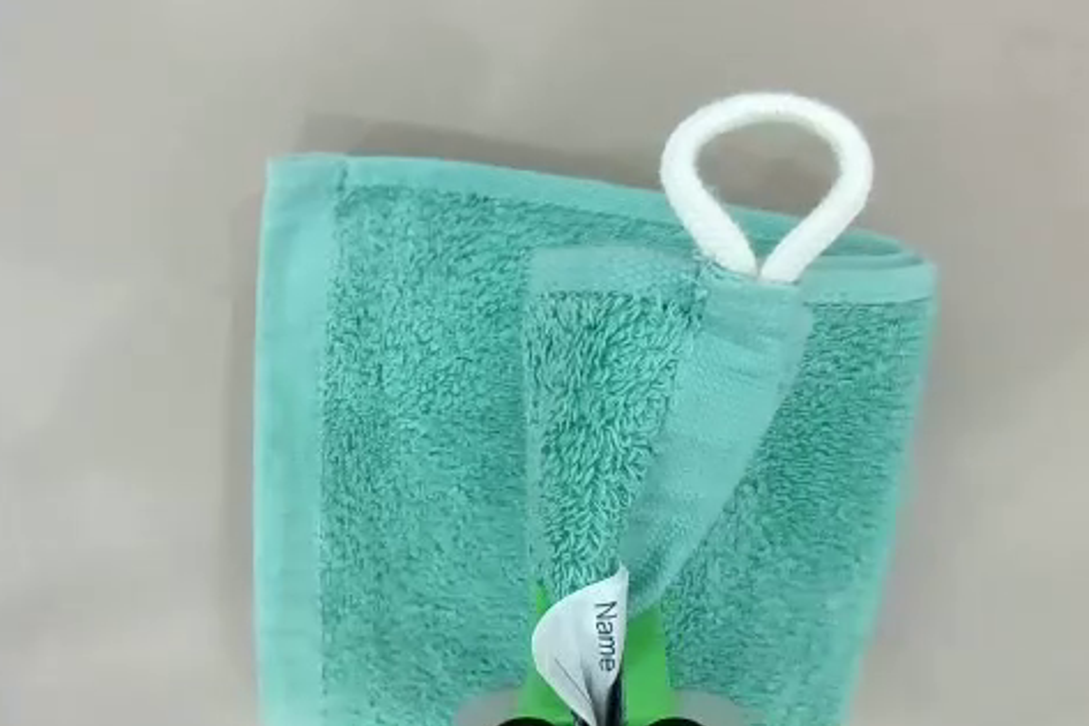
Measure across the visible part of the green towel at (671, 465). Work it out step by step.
Physical span ≈ 16.5 cm
Endpoints: (257, 447), (901, 476)
Span in pixels = √((901 − 257)² + (476 − 447)²) = 645 px
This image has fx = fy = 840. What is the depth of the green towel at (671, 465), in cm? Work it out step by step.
Distance from the camera = focal length × physical span / span in pixels = 840 × 16.5 / 645 = 21.5 cm
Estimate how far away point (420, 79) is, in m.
0.194
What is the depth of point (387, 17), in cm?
18.8
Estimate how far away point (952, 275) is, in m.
0.218
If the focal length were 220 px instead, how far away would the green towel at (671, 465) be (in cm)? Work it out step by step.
Distance from the camera = focal length × physical span / span in pixels = 220 × 16.5 / 645 = 5.6 cm
